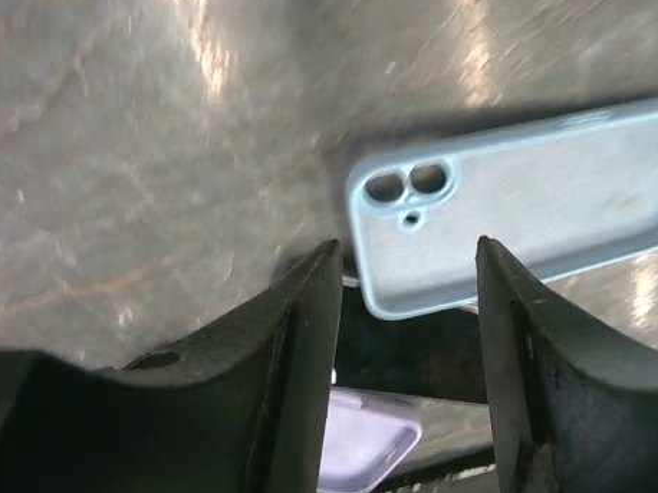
[request] To come in line with the gripper, should the blue case at pixel (584, 190) be moved right or left in this photo? Answer in JSON.
[reply] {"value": "left"}
[request] So if the arm pushes the gripper 10 centimeters forward, do the fingertips end up past the blue case at pixel (584, 190) or not? Answer in JSON.
[reply] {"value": true}
